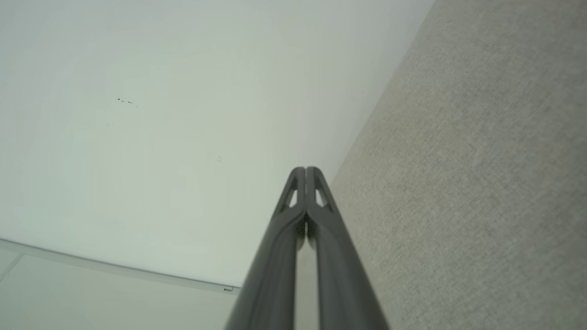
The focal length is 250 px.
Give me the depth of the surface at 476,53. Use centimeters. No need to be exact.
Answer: The camera sees the surface at 476,53 at a depth of 21 cm.
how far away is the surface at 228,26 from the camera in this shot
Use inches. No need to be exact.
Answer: The distance between the lens and the surface at 228,26 is 20 in.
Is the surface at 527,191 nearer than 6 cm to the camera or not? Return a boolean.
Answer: False
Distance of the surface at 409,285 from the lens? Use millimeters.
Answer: The surface at 409,285 lies at roughly 204 mm from the camera.
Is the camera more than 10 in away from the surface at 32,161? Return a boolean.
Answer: True
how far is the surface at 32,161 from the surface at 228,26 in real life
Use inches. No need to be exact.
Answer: The surface at 228,26 and the surface at 32,161 are 27 in apart.
